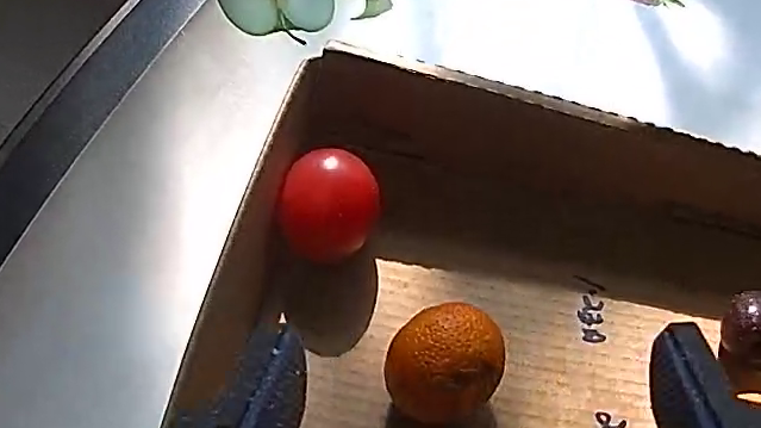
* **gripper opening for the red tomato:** 28 millimeters
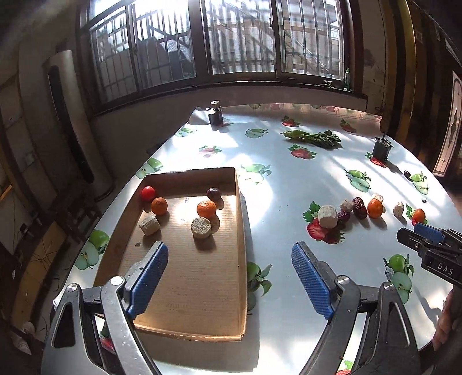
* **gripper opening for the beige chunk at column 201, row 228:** 30 millimeters
